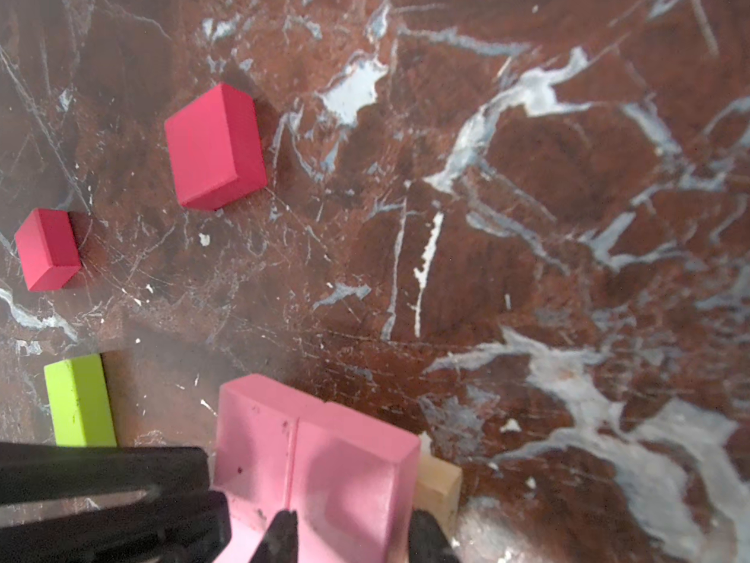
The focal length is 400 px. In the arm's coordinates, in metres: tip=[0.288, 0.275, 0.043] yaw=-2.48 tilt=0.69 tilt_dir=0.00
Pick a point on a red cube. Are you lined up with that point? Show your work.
Red cube: at (210, 132)
Spot straight below the gripper: (349, 524)
Gap right in the image: about -0.060 m
Gap up in the image: about 0.100 m
Image right, in the arm's axes = (cos(yaw), sin(yaw)) = (cos(-2.48), sin(-2.48)) = (-0.789, -0.614)
Image up, in the arm's axes = (-sin(yaw), cos(yaw)) = (0.614, -0.789)
Move = gap right * image right + gap up * image up = -0.060 * (-0.789, -0.614) + 0.100 * (0.614, -0.789) = (0.109, -0.042) m
Target = tip + move = (0.288, 0.275) + (0.109, -0.042) = (0.397, 0.233) m
Distance to move = sqrt(0.109^2 + (-0.042)^2) = 0.117 m
Lined up (within 0.02 m)? 0.117 >= 0.02, so no
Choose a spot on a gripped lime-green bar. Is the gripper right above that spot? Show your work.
Gripped lime-green bar: at (75, 378)
Spot straight below the gripper: (349, 524)
Gap right in the image: about -0.164 m
Gap up in the image: about 0.010 m
Image right, in the arm's axes = (cos(yaw), sin(yaw)) = (cos(-2.48), sin(-2.48)) = (-0.789, -0.614)
Image up, in the arm's axes = (-sin(yaw), cos(yaw)) = (0.614, -0.789)
Move = gap right * image right + gap up * image up = -0.164 * (-0.789, -0.614) + 0.010 * (0.614, -0.789) = (0.136, 0.093) m
Target = tip + move = (0.288, 0.275) + (0.136, 0.093) = (0.424, 0.368) m
Distance to move = sqrt(0.136^2 + 0.093^2) = 0.165 m
Lined up (within 0.02 m)? 0.165 >= 0.02, so no
